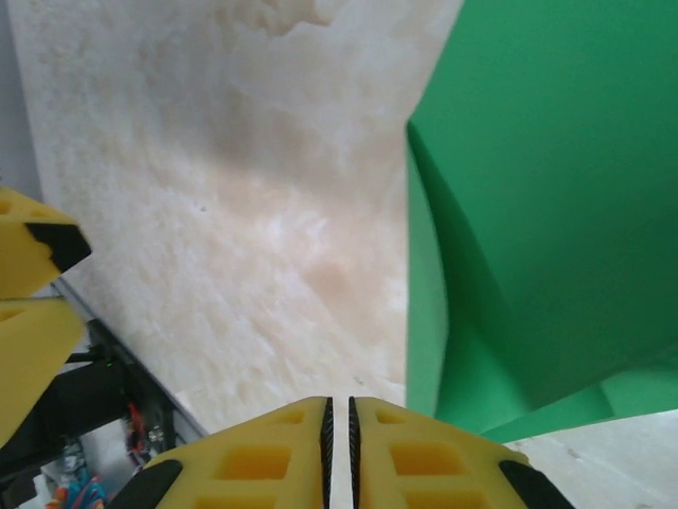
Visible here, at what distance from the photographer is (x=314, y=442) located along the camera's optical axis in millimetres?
69

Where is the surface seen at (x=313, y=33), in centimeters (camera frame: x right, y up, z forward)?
(-1.0, 8.7, 15.9)

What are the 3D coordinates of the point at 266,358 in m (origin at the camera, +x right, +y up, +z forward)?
(-0.041, -0.056, 0.233)

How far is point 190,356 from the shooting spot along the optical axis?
1.018ft

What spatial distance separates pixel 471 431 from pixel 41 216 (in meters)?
0.171

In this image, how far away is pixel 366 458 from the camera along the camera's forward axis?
0.210 feet

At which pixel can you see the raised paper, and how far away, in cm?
(530, 212), 11.4 cm

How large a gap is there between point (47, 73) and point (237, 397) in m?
0.396

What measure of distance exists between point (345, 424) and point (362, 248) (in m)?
0.087

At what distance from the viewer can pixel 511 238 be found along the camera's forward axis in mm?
120

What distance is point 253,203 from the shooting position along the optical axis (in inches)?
8.27

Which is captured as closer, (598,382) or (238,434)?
(238,434)

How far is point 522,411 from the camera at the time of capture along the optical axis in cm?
12.8

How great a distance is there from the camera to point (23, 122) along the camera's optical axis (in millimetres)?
548

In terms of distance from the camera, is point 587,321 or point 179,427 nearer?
point 587,321

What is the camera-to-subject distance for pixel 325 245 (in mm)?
179

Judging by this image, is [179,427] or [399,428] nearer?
[399,428]
